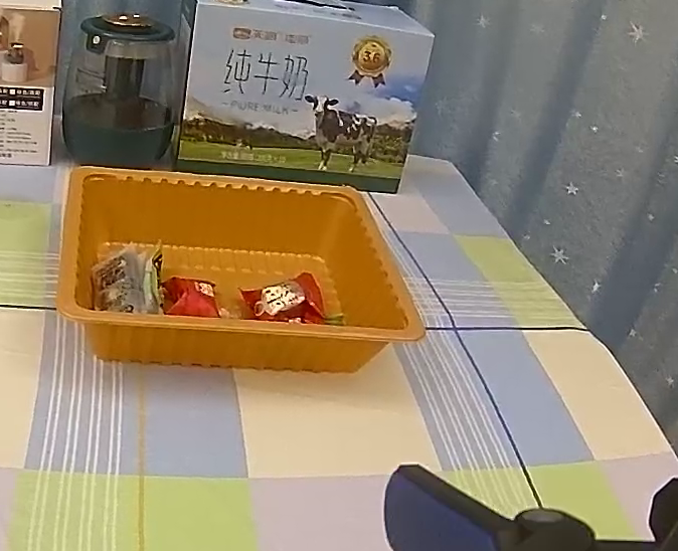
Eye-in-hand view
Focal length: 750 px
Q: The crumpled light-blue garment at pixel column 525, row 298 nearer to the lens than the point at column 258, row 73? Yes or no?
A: Not in view
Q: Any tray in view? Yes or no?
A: Yes
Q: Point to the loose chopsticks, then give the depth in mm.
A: Not found
